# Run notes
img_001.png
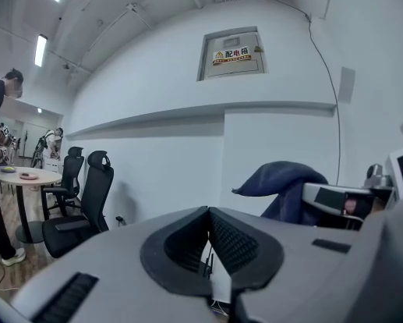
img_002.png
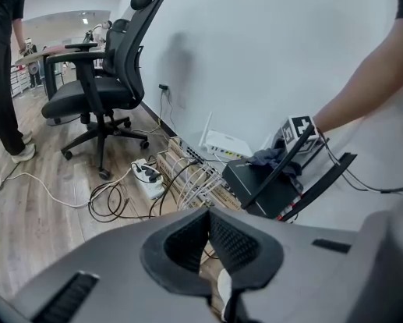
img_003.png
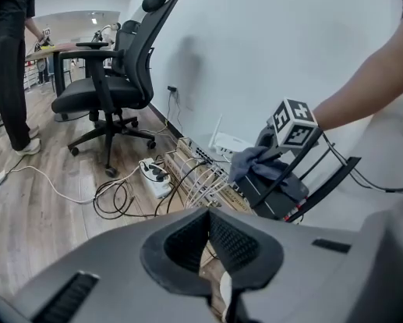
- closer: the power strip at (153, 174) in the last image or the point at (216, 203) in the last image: the point at (216, 203) in the last image
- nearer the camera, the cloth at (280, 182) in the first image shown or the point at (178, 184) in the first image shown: the cloth at (280, 182) in the first image shown
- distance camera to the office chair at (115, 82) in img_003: 522 mm
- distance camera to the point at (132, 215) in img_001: 1118 mm
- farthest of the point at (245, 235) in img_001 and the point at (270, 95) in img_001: the point at (270, 95) in img_001
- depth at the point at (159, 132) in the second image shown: 1088 mm
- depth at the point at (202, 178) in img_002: 411 mm
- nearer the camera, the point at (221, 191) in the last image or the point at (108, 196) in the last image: the point at (221, 191) in the last image
